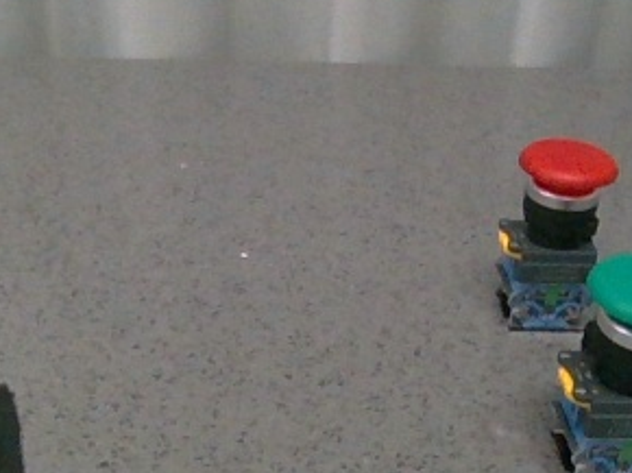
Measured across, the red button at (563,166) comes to 4 cm.
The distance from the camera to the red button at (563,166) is 34 cm.
